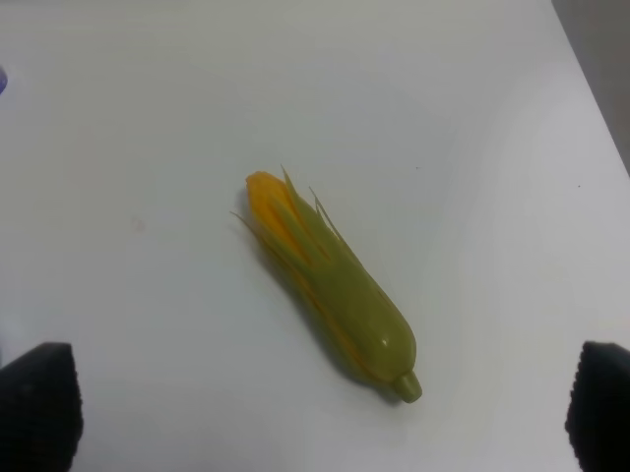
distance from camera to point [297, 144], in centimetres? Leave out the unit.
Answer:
50.3
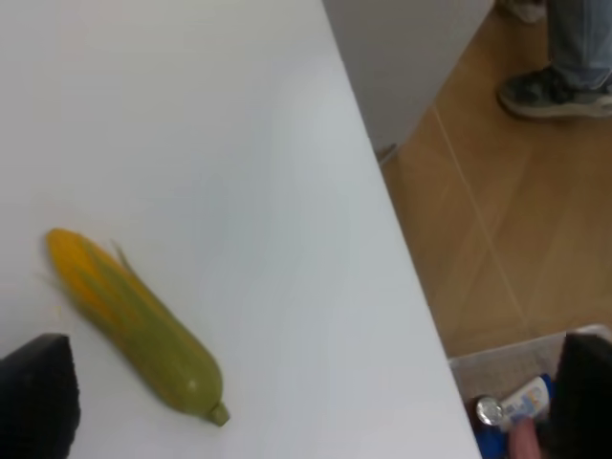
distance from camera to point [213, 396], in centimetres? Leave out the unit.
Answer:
43.0
